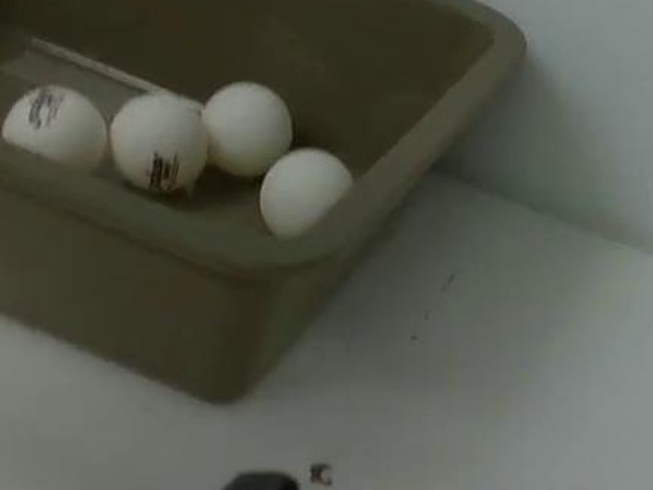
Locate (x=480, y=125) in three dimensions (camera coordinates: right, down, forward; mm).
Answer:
(73, -57, 646)

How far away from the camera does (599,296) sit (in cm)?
60.0

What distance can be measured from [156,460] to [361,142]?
210mm

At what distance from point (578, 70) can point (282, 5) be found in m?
0.137

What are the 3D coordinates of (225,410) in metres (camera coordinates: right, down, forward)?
(-0.036, 0.060, 0.511)

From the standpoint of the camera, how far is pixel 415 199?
64.6cm

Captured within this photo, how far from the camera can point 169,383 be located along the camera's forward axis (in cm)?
51.6

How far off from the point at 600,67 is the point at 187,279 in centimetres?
23.7

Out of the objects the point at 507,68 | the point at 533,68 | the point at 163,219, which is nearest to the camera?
the point at 163,219

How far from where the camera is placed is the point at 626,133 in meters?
0.614

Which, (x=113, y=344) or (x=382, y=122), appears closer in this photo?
(x=113, y=344)

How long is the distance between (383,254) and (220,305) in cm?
15.1

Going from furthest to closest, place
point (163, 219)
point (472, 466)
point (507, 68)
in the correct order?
1. point (507, 68)
2. point (472, 466)
3. point (163, 219)

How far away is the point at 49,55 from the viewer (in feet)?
2.261

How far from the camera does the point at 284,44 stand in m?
0.633

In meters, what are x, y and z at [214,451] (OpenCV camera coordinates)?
(-0.039, 0.073, 0.494)

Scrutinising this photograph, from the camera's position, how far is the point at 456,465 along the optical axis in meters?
0.502

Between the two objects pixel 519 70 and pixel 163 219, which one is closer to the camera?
pixel 163 219

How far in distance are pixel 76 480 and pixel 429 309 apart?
0.554 feet

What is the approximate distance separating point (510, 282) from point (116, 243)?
20.0cm

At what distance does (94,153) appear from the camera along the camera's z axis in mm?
582

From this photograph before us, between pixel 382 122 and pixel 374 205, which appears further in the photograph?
pixel 382 122

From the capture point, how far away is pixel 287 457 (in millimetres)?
496
